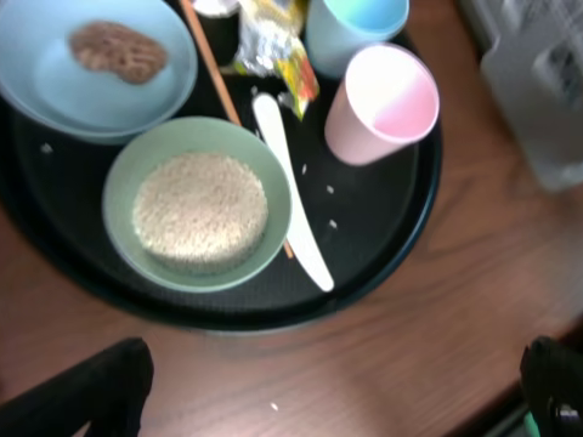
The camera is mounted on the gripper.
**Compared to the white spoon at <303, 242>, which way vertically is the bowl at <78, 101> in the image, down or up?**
up

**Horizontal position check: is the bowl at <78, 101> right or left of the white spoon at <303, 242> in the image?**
left

